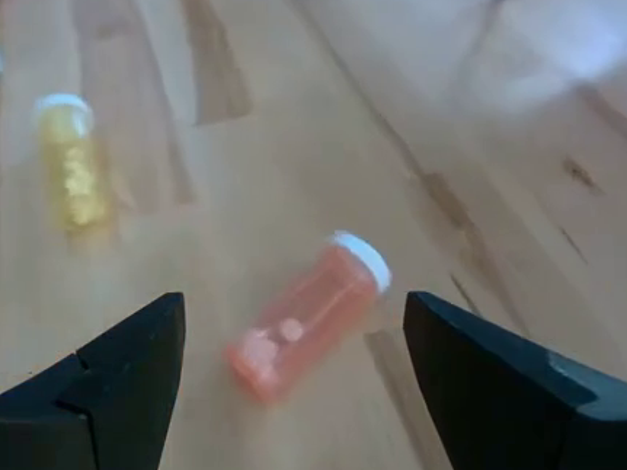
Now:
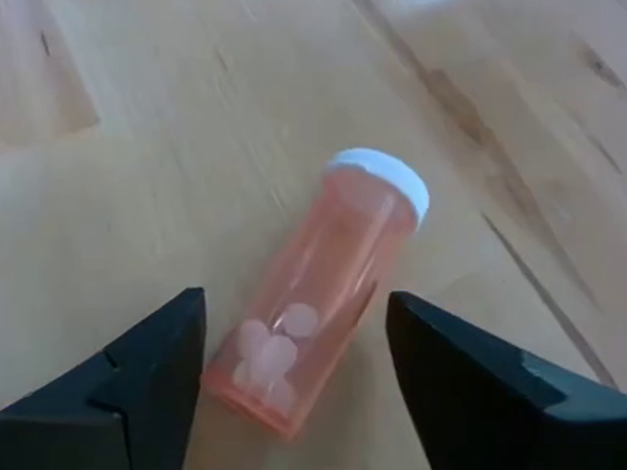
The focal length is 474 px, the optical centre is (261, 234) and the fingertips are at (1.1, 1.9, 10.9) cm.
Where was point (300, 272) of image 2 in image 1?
[294, 300]
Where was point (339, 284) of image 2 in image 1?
[321, 310]
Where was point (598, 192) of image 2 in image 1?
[554, 265]
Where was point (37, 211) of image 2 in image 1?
[154, 249]
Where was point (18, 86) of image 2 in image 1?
[153, 177]
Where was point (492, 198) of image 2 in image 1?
[461, 264]
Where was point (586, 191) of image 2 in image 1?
[543, 263]
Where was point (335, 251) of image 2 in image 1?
[323, 291]
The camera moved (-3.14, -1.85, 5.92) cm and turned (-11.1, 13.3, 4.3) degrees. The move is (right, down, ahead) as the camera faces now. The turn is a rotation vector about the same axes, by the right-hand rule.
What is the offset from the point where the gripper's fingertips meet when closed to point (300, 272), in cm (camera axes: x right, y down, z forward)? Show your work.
In image 1: (294, 300)
Lens distortion: small
Corrected for the turn = (294, 300) rotated by (11.1, -13.3, -4.3) degrees = (185, 209)
Parallax in x = 185 − 300 = -115 px
Pixels from centre = 185 − 261 = -76 px
Depth = (focal length × move right − pixels from centre × move ahead) ÷ parallax = (474 × (-3.14) − (-76) × 5.92) ÷ (-115) = (-1488.36 − (-449.92)) ÷ (-115) = -1038.44 ÷ (-115) = 9.0 cm
Right of the camera = (x − centre x) × depth ÷ focal length = (300 − 261) × 9.0 ÷ 474 = 0.7 cm
Down from the camera = (y − centre y) × depth ÷ focal length = (272 − 234) × 9.0 ÷ 474 = 0.7 cm
Offset = (right, down, depth) − fingertips = (0.7, 0.7, 9.0) − (1.1, 1.9, 10.9) = (-0.4, -1.2, -1.9) cm
Between the fingers? maybe
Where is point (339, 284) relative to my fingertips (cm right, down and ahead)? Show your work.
In image 1: (321, 310)
Lens distortion: small
Corrected for the turn = (321, 310) rotated by (11.1, -13.3, -4.3) degrees = (212, 217)
Parallax in x = 212 − 339 = -127 px
Pixels from centre = 212 − 261 = -49 px
Depth = (focal length × move right − pixels from centre × move ahead) ÷ parallax = (474 × (-3.14) − (-49) × 5.92) ÷ (-127) = (-1488.36 − (-290.08)) ÷ (-127) = -1198.28 ÷ (-127) = 9.4 cm
Right of the camera = (x − centre x) × depth ÷ focal length = (339 − 261) × 9.4 ÷ 474 = 1.5 cm
Down from the camera = (y − centre y) × depth ÷ focal length = (284 − 234) × 9.4 ÷ 474 = 1.0 cm
Offset = (right, down, depth) − fingertips = (1.5, 1.0, 9.4) − (1.1, 1.9, 10.9) = (0.4, -0.9, -1.5) cm
Between the fingers? maybe
